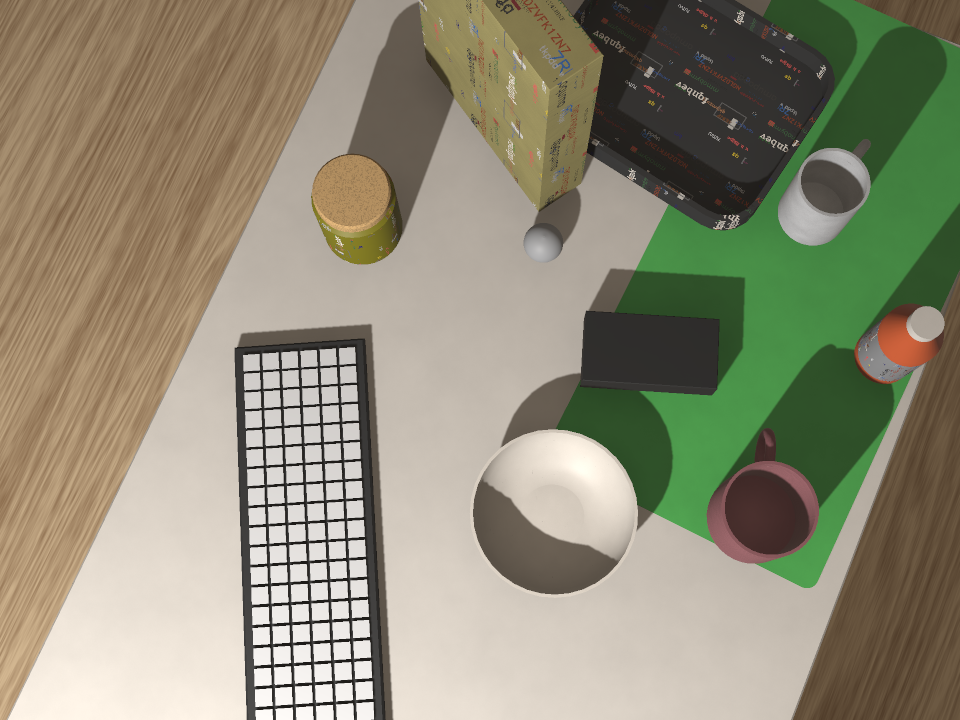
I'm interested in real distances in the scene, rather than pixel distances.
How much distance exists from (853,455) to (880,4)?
1.193 metres

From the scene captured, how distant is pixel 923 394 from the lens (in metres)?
2.143

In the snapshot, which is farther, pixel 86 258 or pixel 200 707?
pixel 86 258

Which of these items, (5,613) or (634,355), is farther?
(5,613)

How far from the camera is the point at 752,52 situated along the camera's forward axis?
142.8cm

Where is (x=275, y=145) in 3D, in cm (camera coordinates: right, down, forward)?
(-33.4, -35.1, 224.2)

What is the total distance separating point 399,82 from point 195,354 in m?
0.353

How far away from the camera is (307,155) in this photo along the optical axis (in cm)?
141.7

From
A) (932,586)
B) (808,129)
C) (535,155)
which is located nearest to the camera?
(535,155)

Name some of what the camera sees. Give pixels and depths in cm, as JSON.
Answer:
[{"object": "mug", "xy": [763, 508], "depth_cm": 133.2}, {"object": "bowl", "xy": [553, 513], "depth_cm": 133.4}]

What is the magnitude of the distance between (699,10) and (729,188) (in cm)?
19.7

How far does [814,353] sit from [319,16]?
1237 mm

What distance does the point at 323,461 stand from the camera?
1338mm

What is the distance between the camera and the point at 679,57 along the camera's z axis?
142.8 cm

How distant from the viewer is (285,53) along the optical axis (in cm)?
227.5

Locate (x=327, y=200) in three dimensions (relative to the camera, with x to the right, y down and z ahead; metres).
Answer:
(-0.142, -0.149, 1.281)

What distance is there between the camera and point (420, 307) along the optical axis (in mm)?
1382

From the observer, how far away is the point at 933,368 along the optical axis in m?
2.151
